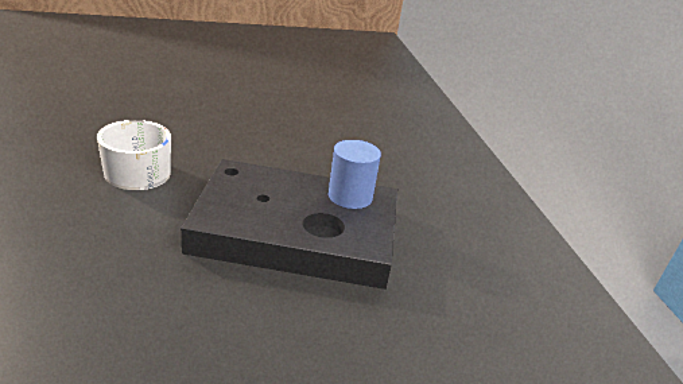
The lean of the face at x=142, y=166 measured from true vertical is 3°.
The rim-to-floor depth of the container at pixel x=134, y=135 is 0.032 meters.
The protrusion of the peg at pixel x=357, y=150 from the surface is 0.040 meters.
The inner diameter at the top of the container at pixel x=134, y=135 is 0.049 meters.
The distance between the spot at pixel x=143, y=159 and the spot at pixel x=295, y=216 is 0.130 meters.
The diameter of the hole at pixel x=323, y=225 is 0.031 meters.
